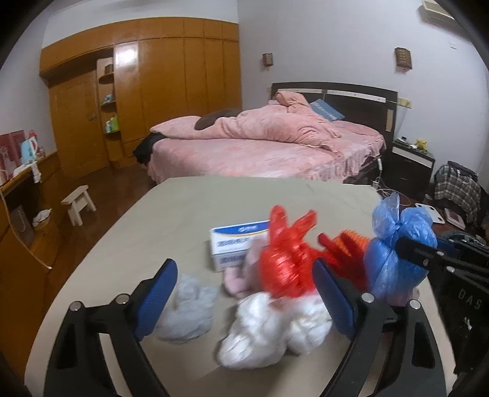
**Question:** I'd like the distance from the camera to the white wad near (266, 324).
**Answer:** I'd say 0.129 m.

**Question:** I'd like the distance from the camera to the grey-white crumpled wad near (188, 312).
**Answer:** I'd say 0.146 m.

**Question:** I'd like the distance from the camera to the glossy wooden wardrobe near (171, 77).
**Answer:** I'd say 2.296 m.

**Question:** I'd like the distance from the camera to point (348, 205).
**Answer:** I'd say 0.351 m.

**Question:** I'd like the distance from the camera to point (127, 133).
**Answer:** I'd say 2.316 m.

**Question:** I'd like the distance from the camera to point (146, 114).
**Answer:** I'd say 2.363 m.

